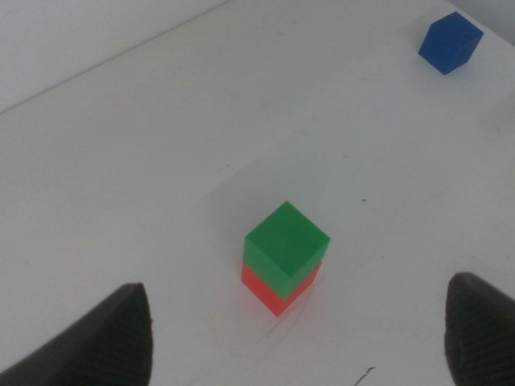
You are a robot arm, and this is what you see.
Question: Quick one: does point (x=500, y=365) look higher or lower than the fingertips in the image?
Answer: Lower.

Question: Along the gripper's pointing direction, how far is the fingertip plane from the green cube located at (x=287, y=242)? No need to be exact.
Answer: About 23 cm.

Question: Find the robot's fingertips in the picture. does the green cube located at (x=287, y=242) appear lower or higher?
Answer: Higher.

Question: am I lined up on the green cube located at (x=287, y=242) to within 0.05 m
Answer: No.

